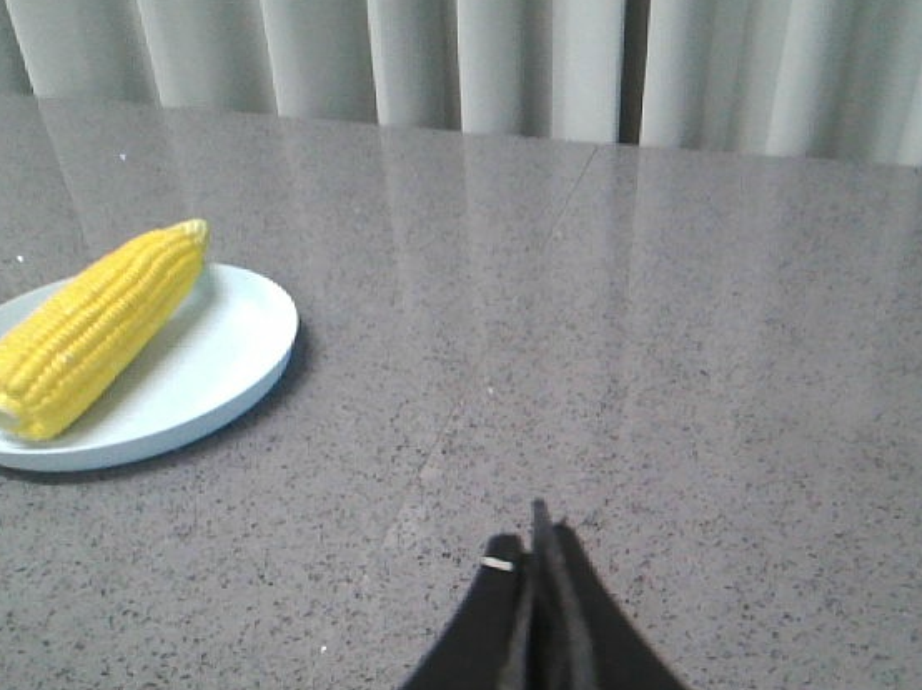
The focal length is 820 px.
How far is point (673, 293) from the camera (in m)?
0.53
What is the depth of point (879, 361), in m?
0.46
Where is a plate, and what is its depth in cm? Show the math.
Location: (227, 364)
Edge pixels: (53, 471), (285, 292)
Apparent span = sqrt((285 - 53)^2 + (471 - 292)^2) = 293 px
Physical span ≈ 15.7 cm
Distance from the camera = focal length * physical span / apparent span = 820 * 15.7 / 293 = 43.9 cm
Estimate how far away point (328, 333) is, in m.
0.49
